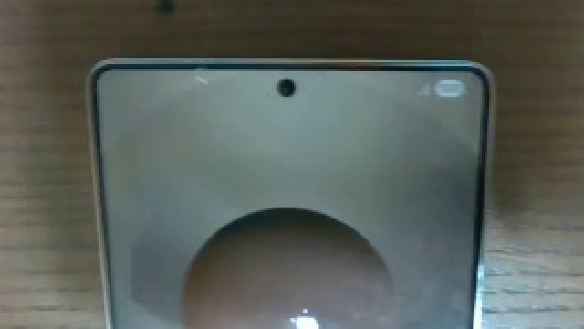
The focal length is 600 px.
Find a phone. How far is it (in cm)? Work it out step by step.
Location: (291, 170)
Opposite edges: (106, 294), (479, 294)
Size in the image = 479 - 106 = 373 px
True size ≈ 7.6 cm
Distance = focal length × true size / size in the image = 600 × 7.6 / 373 = 12.2 cm
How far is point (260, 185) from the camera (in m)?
0.116
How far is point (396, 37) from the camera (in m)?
0.119
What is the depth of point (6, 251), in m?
0.130
